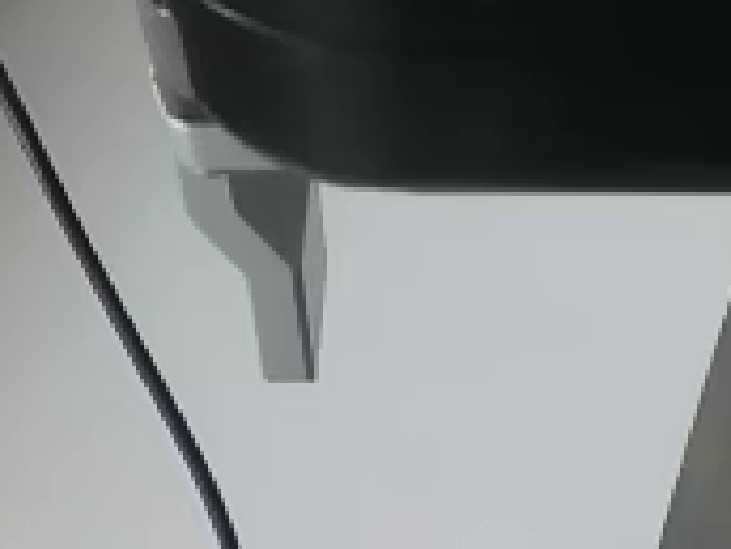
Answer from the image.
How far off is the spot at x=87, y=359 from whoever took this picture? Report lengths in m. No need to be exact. Judging by eye, the spot at x=87, y=359 is 1.5 m from the camera.
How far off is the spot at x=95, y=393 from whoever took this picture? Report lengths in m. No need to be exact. Judging by eye, the spot at x=95, y=393 is 1.4 m from the camera.
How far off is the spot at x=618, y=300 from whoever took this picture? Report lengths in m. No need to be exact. Judging by eye, the spot at x=618, y=300 is 1.4 m from the camera.
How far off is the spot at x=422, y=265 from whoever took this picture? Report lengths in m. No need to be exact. Judging by eye, the spot at x=422, y=265 is 1.5 m from the camera.
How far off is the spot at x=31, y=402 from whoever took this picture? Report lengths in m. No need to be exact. Judging by eye, the spot at x=31, y=402 is 1.5 m from the camera.
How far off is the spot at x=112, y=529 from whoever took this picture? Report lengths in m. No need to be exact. Judging by eye, the spot at x=112, y=529 is 1.3 m from the camera.
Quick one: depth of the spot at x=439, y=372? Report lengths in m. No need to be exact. The spot at x=439, y=372 is at a depth of 1.4 m.
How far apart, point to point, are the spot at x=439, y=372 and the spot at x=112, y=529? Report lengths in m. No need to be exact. Measured in 3D, the distance from the spot at x=439, y=372 to the spot at x=112, y=529 is 0.4 m.
